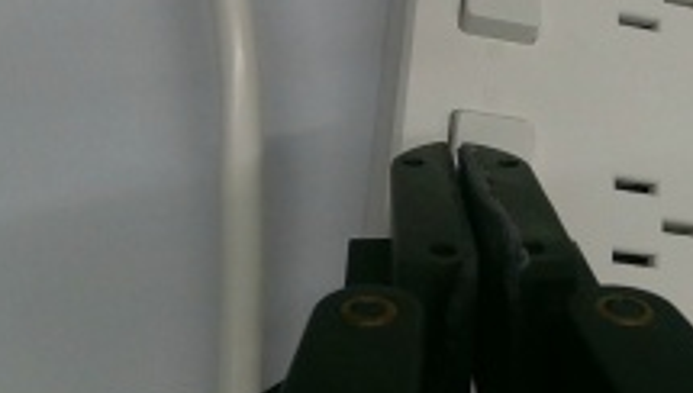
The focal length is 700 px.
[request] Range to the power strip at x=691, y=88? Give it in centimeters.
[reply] It's 12.2cm away.
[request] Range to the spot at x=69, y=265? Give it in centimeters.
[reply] It's 12.8cm away.
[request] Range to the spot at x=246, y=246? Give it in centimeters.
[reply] It's 11.6cm away.
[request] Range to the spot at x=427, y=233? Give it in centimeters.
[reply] It's 8.1cm away.
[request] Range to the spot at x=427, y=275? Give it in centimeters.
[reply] It's 7.6cm away.
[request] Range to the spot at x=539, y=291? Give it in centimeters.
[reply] It's 7.4cm away.
